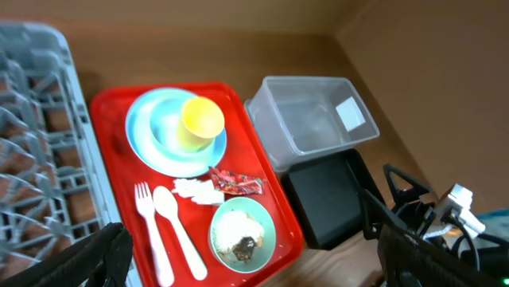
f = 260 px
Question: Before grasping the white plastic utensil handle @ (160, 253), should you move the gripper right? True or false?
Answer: False

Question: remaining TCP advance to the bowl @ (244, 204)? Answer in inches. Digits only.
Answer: 11.9

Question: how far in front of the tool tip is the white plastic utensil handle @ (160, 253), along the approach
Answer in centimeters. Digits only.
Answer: 20.1

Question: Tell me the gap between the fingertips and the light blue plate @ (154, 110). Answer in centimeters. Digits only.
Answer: 39.9

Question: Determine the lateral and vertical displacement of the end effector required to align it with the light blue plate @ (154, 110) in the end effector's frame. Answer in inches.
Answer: left 6.8 and down 2.8

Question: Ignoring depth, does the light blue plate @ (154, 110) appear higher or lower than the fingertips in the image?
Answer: Higher

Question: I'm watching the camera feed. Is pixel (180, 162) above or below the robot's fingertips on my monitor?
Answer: Above

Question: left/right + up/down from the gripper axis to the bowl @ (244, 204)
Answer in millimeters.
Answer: left 19 and down 232

